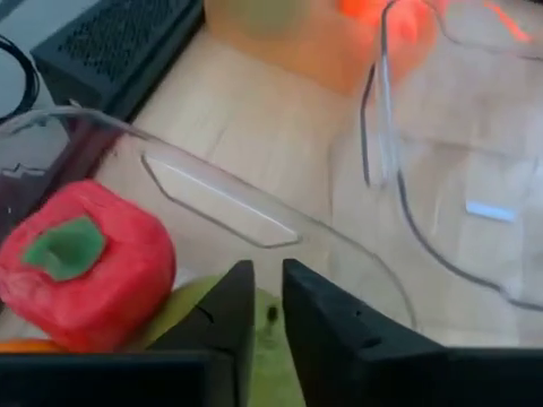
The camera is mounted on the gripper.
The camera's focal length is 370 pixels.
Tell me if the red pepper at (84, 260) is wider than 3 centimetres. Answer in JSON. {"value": true}
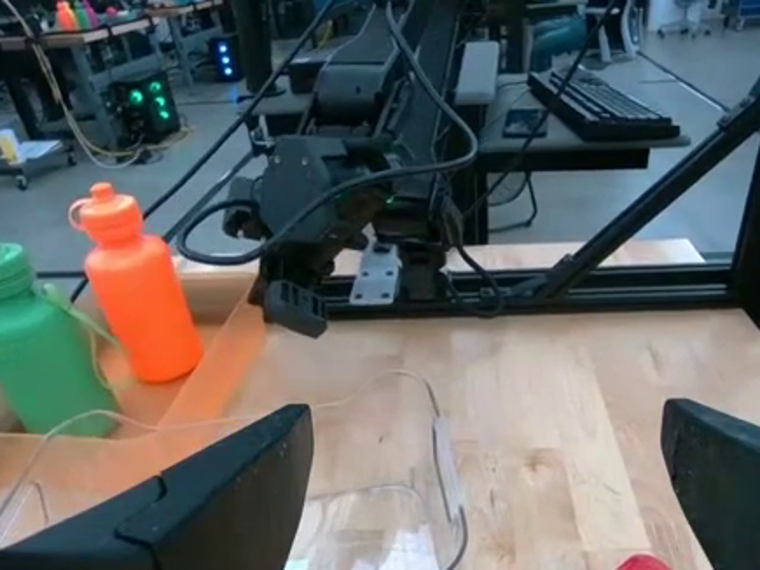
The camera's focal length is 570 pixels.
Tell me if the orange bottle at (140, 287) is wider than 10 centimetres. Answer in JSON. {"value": false}
